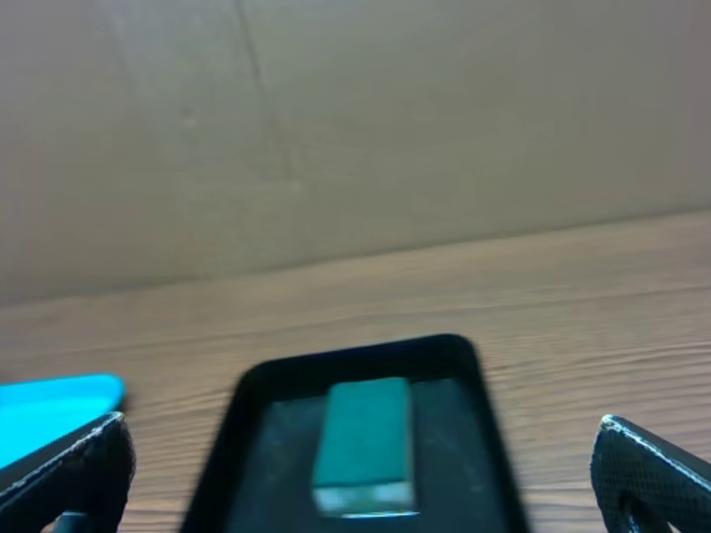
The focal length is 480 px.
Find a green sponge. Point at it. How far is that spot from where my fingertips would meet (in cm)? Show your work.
Where the fingertips would meet: at (359, 440), depth ≈ 9.5 cm
Green sponge: at (362, 481), depth ≈ 27.8 cm
Ahead = object depth − fingertip depth = 27.8 − 9.5 = 18.3 cm
Right of the fingertips ≈ 0.1 cm
Down from the fingertips ≈ 9.1 cm
Total distance = √(ahead² + right² + down²) = √(18.3² + 0.1² + 9.1²) = 20.4 cm
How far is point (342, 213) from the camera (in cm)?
62.1
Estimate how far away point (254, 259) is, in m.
0.67
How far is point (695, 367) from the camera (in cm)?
34.8
